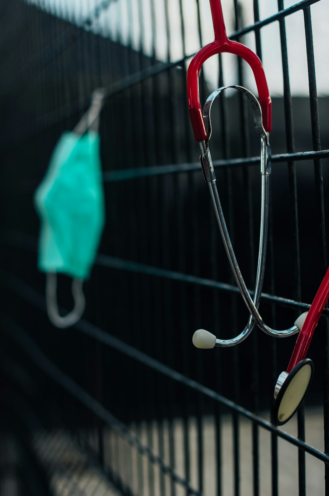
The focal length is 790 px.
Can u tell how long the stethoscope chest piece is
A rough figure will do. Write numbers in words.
Two inches.
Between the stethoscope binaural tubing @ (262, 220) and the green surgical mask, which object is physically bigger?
The green surgical mask.
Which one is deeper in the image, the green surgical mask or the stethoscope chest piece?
The green surgical mask.
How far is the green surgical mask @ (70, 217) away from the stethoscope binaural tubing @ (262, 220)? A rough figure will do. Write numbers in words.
Sixteen inches.
